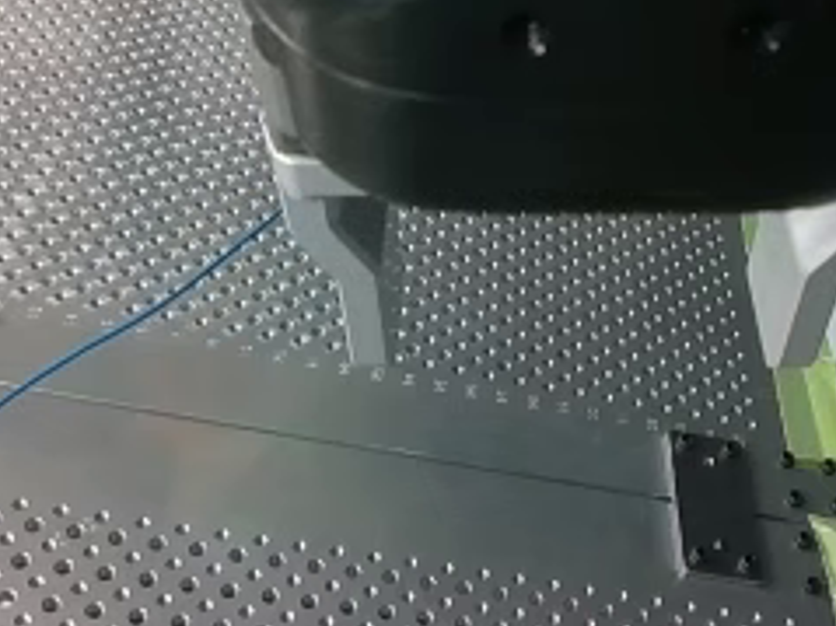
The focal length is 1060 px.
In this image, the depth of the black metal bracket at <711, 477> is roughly 26.0 in.
